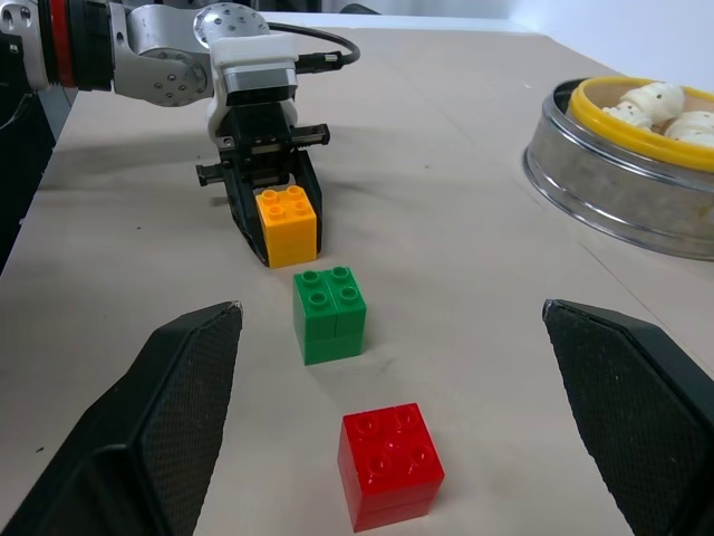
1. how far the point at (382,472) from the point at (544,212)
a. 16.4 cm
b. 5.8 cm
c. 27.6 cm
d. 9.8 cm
c
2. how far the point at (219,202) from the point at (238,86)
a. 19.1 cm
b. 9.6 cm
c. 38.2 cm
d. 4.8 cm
b
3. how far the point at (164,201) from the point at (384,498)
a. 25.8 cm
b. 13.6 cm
a
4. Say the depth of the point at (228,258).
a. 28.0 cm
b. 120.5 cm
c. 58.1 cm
a
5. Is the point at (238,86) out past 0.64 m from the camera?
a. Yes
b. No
b
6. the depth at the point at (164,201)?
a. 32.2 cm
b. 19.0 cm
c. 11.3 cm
a
